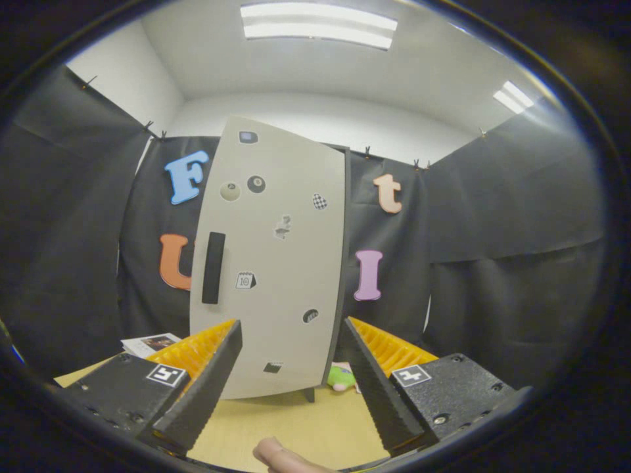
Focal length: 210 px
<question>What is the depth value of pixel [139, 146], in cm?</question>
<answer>The depth is 83.3 cm.</answer>
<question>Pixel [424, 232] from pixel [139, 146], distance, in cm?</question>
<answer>My estimate is 183.3 cm.</answer>
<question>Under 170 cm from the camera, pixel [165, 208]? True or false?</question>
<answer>True.</answer>
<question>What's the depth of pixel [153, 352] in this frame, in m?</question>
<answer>That's 0.452 m.</answer>
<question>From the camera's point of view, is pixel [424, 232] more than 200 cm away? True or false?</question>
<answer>False.</answer>
